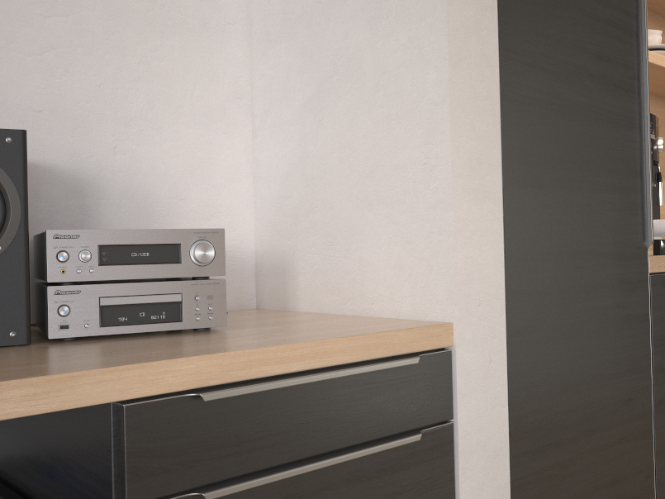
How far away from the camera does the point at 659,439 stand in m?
1.81

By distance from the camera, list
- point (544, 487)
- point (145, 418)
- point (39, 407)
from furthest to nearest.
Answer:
point (544, 487)
point (145, 418)
point (39, 407)

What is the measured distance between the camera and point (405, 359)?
3.91 ft

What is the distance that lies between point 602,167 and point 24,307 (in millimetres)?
1235

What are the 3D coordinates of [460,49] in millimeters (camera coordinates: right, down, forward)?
(230, -360, 1314)

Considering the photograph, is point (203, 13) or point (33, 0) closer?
point (33, 0)

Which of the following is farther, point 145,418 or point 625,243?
point 625,243

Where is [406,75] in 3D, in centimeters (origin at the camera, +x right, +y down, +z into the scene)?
(14, -33, 137)

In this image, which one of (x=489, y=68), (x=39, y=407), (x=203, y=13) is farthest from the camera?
(x=203, y=13)

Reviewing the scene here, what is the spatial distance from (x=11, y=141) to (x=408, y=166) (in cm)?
68

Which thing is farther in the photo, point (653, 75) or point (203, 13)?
point (653, 75)

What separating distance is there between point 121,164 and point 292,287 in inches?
17.7

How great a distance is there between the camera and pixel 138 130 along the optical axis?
1547 mm

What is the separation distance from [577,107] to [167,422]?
112cm

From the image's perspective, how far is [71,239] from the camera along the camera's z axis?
1142mm

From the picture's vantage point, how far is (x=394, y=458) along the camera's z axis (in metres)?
1.19

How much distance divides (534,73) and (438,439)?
75 centimetres

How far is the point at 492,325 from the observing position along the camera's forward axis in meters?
1.36

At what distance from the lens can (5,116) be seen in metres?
1.37

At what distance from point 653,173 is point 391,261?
1.12m

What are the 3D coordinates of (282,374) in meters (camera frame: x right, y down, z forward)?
(-0.07, 0.18, 1.07)

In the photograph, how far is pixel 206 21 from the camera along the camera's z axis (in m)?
1.66

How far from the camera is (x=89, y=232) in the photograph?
1.15 m
